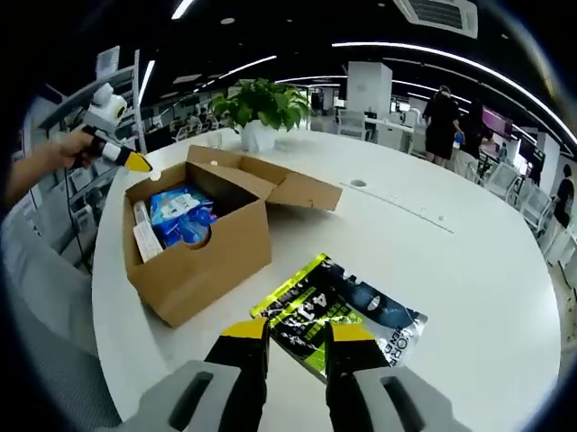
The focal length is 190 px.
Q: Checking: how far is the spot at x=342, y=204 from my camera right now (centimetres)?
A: 35.9 cm
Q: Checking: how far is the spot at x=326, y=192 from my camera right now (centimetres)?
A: 26.1 cm
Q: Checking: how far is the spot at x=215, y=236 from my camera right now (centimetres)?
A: 16.2 cm
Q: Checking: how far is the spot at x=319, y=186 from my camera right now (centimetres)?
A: 23.9 cm
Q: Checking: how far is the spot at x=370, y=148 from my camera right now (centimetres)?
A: 77.5 cm
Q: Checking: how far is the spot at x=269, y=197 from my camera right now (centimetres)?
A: 19.0 cm
